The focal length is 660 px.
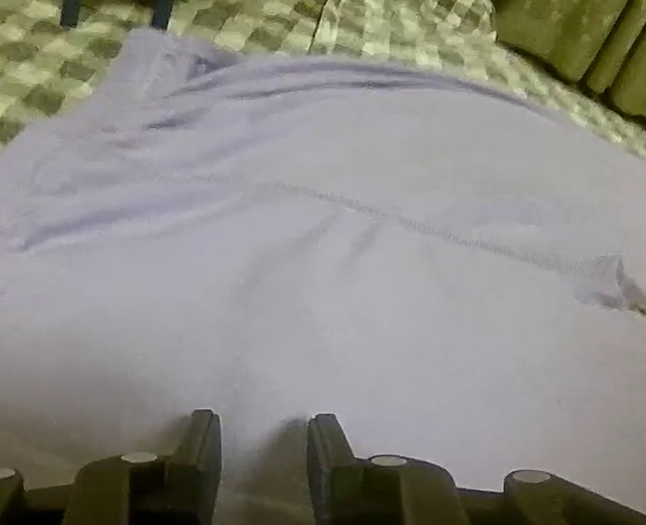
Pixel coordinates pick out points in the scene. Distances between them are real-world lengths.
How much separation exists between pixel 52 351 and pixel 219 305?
0.055m

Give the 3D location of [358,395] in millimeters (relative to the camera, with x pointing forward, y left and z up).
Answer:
(195, -11, -40)

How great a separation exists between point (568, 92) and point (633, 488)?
394 mm

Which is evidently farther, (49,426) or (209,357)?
(209,357)

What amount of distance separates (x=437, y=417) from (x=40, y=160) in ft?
0.537

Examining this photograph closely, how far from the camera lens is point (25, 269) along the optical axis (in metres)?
0.191

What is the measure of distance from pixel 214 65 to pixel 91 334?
0.548 ft

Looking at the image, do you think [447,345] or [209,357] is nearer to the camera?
[209,357]

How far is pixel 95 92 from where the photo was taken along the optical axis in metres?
0.268

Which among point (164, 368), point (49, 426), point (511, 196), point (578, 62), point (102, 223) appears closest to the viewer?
point (49, 426)

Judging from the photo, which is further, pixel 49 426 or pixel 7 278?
pixel 7 278

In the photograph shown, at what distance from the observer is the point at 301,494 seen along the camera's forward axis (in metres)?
0.162

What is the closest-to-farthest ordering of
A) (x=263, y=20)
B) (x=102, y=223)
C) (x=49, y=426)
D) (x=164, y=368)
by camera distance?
(x=49, y=426) → (x=164, y=368) → (x=102, y=223) → (x=263, y=20)

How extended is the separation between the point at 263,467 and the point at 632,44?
6.628 feet

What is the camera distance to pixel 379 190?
0.891ft

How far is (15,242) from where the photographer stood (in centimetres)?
19.6

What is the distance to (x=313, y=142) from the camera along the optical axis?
28.4cm

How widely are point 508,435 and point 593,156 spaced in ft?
0.765

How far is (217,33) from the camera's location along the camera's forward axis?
0.360 meters

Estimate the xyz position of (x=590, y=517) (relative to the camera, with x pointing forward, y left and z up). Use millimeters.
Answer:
(83, -39, -36)

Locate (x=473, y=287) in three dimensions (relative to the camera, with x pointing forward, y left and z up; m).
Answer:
(0.249, -0.058, -0.010)

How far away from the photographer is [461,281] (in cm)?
24.8

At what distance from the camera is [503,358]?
0.228 metres
